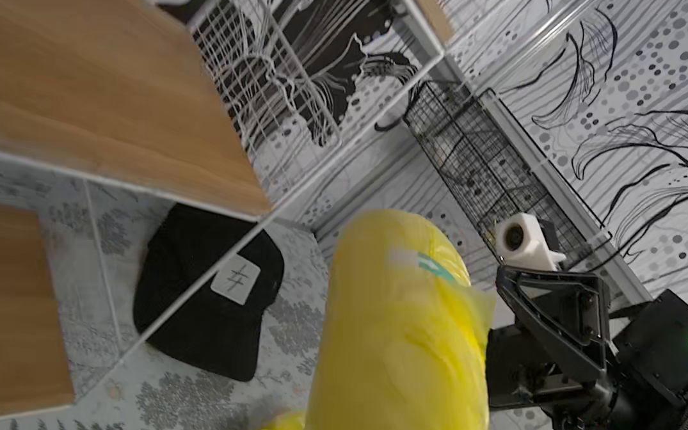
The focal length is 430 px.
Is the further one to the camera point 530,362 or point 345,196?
point 345,196

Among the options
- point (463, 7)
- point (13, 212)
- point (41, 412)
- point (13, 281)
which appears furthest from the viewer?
point (463, 7)

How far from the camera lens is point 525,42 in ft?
2.578

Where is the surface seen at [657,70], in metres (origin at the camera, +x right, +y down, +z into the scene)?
(0.516, -0.222, 0.665)

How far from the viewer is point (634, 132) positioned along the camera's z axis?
0.668 meters

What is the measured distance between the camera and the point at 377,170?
3.022 ft

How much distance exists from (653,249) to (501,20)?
438mm

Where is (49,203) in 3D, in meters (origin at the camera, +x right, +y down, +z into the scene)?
(-0.306, -0.010, 0.496)

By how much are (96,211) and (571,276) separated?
510mm

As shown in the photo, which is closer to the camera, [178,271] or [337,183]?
[178,271]

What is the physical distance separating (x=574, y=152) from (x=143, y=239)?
673 mm

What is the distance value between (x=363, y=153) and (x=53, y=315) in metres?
0.589

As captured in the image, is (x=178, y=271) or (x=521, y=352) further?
(x=178, y=271)

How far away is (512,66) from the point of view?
31.33 inches

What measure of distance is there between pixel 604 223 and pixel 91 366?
71.5 centimetres

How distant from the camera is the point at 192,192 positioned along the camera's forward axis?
0.842ft

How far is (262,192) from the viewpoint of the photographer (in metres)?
0.308

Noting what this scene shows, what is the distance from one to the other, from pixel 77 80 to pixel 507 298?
0.248 metres

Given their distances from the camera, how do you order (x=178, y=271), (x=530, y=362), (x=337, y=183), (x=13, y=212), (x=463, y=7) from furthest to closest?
(x=337, y=183)
(x=463, y=7)
(x=178, y=271)
(x=13, y=212)
(x=530, y=362)

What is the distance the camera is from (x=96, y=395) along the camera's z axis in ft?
1.338

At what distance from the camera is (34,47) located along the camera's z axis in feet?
0.744

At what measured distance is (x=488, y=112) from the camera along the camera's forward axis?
0.783 meters

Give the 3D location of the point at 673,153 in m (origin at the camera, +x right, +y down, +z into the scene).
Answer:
(0.523, -0.091, 0.633)
